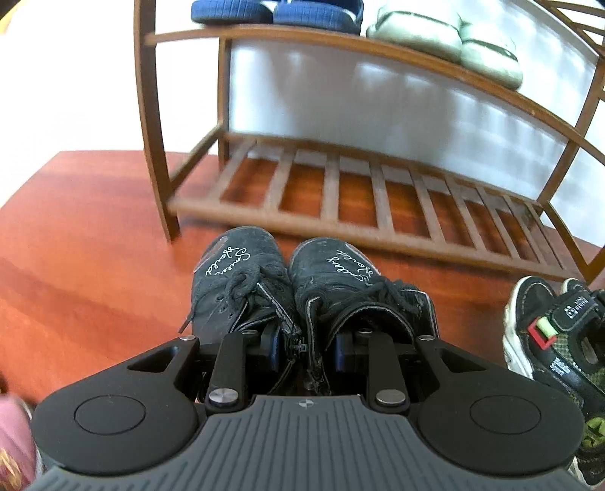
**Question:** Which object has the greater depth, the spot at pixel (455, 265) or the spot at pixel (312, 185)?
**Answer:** The spot at pixel (312, 185)

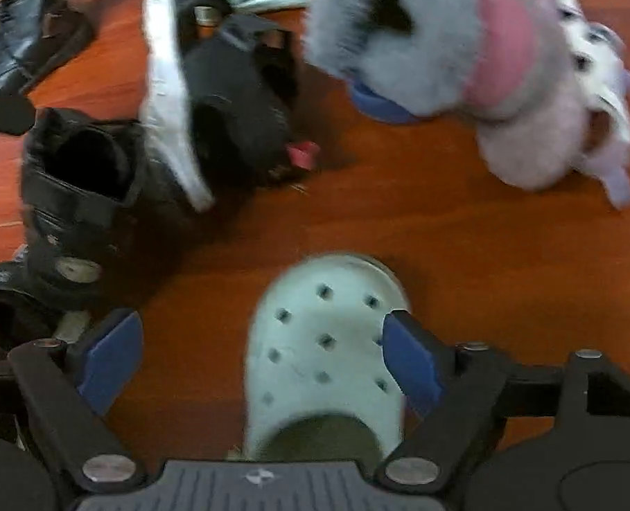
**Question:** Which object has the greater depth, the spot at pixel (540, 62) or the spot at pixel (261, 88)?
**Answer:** The spot at pixel (261, 88)

